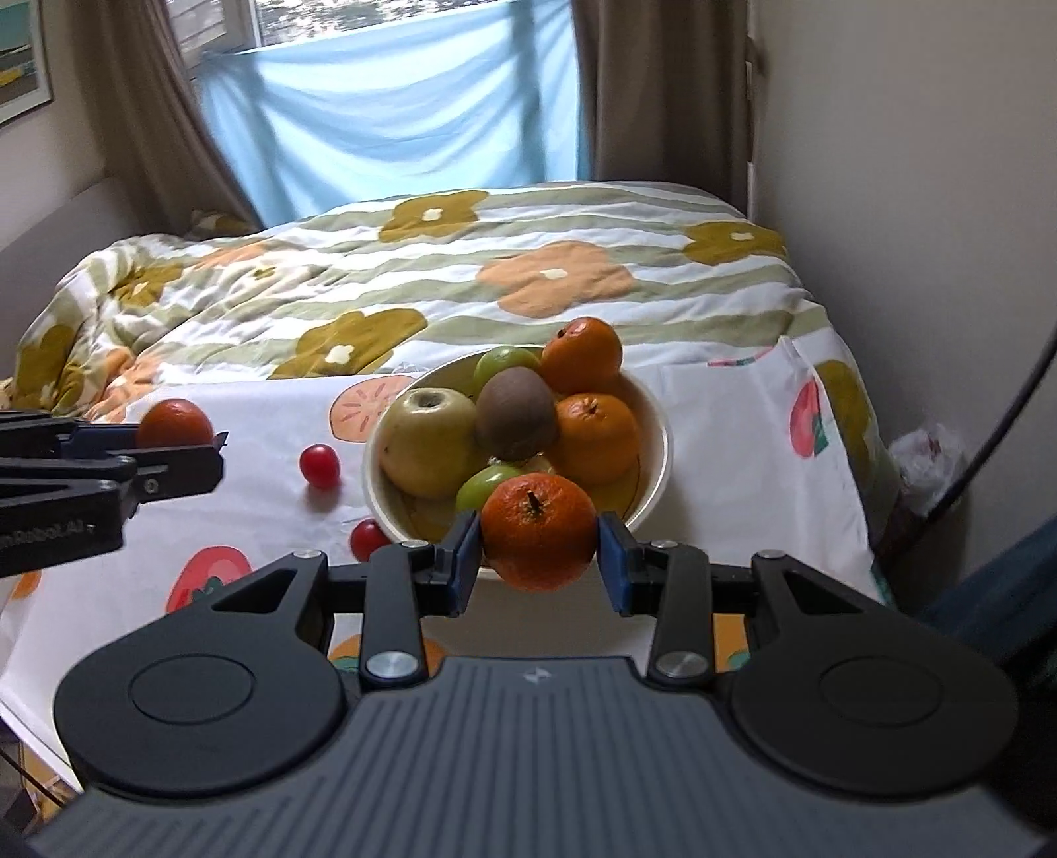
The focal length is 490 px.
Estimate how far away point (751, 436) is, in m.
0.34
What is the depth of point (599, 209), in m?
1.09
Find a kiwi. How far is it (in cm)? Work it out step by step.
Pixel: (515, 403)
Edges: (476, 421), (555, 407)
Size in pixels = sqrt((555 - 476)^2 + (421 - 407)^2) = 80 px
Real size ≈ 4.7 cm
Depth = focal length * real size / size in pixels = 490 * 4.7 / 80 = 28.8 cm
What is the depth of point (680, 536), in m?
0.29
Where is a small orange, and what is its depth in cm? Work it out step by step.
Pixel: (581, 358)
Edges: (540, 361), (622, 348)
Size in pixels = sqrt((622 - 540)^2 + (361 - 348)^2) = 83 px
Real size ≈ 5.6 cm
Depth = focal length * real size / size in pixels = 490 * 5.6 / 83 = 33.1 cm
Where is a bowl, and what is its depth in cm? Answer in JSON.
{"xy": [405, 517], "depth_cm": 29.3}
